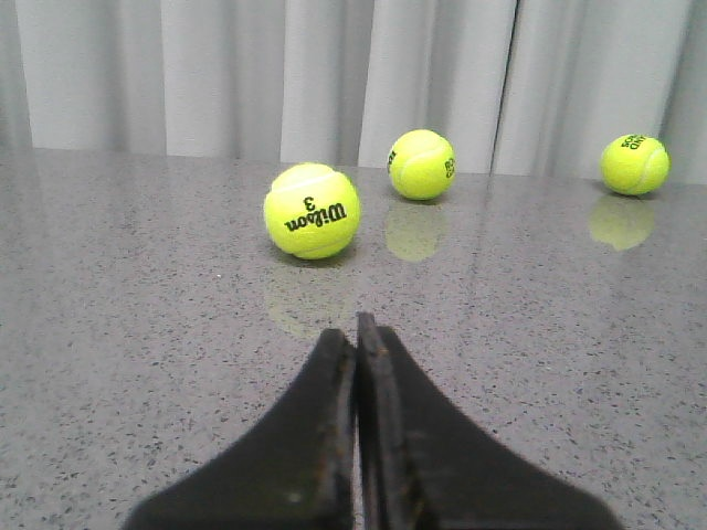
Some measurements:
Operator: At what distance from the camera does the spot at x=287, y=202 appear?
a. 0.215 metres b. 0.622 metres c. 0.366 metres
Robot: c.
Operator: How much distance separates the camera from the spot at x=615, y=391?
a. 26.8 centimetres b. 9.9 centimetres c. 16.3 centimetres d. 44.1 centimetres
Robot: a.
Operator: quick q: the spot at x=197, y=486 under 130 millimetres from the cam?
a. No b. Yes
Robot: b.
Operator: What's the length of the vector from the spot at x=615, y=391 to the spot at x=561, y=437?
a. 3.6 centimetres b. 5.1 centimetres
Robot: b.
